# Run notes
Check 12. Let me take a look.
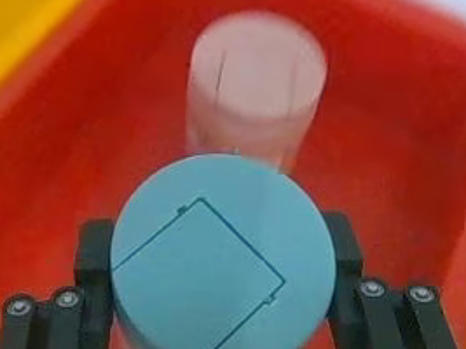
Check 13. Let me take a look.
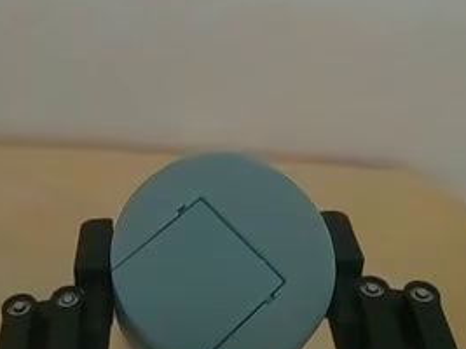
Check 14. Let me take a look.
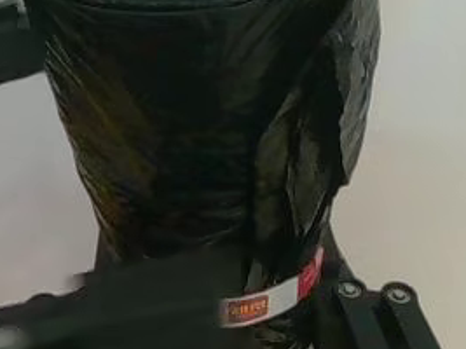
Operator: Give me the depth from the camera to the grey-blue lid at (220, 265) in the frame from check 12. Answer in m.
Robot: roughly 0.144 metres
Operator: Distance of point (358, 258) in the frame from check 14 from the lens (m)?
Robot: roughly 0.285 metres
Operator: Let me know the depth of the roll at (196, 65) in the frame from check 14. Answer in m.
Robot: roughly 0.097 metres
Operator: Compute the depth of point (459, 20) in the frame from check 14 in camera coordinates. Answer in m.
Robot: roughly 0.222 metres
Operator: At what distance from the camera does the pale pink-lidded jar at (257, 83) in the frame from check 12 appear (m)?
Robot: roughly 0.248 metres
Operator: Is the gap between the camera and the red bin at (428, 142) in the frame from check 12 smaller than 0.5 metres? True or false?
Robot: true
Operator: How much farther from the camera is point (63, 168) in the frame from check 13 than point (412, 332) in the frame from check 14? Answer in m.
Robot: 0.167 metres
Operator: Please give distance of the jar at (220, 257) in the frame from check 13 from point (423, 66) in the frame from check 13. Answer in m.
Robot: roughly 0.186 metres
